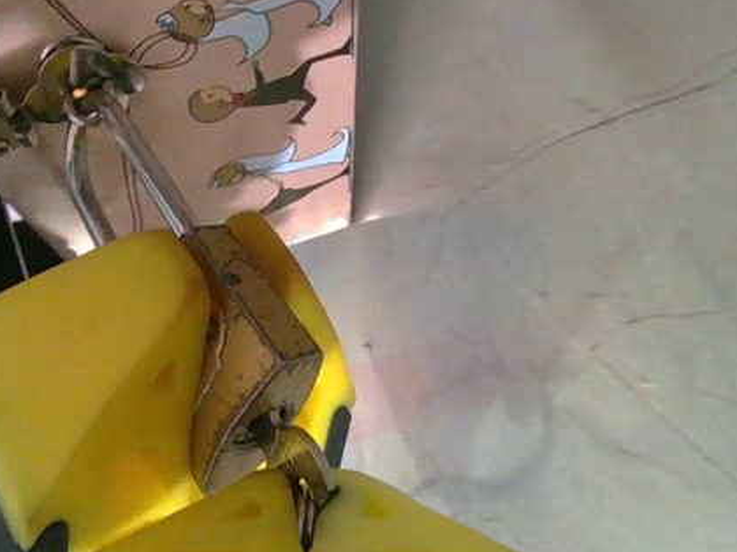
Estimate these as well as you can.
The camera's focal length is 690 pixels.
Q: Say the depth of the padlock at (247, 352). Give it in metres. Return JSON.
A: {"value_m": 0.089}
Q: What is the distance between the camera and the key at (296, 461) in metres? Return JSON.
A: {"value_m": 0.088}
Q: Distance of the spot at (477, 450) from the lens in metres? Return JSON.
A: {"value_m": 0.183}
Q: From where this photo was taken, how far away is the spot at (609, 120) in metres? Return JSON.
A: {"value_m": 0.098}
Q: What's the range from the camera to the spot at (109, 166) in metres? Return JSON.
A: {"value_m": 0.144}
